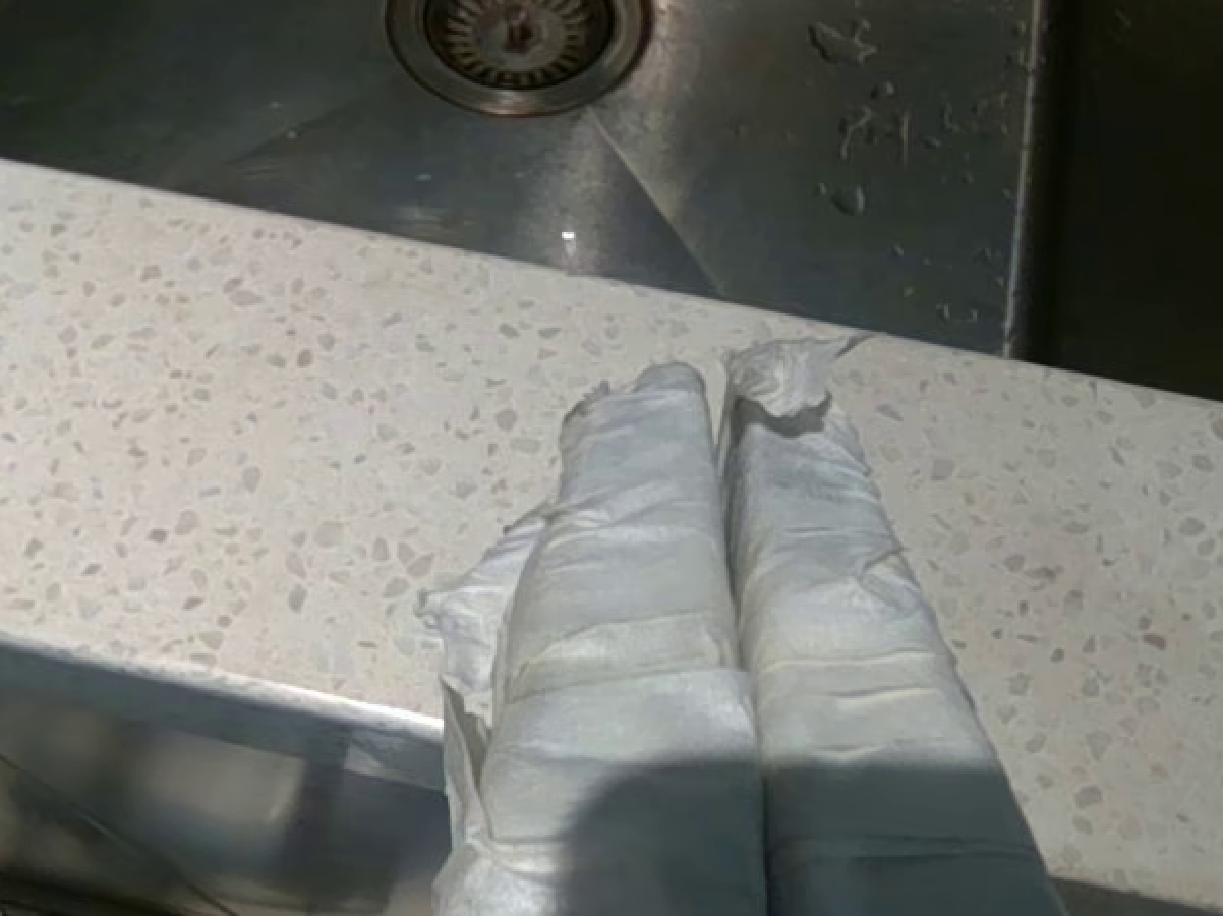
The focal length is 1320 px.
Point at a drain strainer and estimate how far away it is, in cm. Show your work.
Position in the image: (519, 17)
Opposite edges: (387, 17), (646, 17)
Size in the image = 646 - 387 = 259 px
Actual size ~ 11.4 cm
Depth = focal length * actual size / size in the image = 1320 * 11.4 / 259 = 58.1 cm
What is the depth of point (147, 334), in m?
0.252
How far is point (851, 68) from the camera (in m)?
0.573
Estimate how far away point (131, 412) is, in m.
0.244
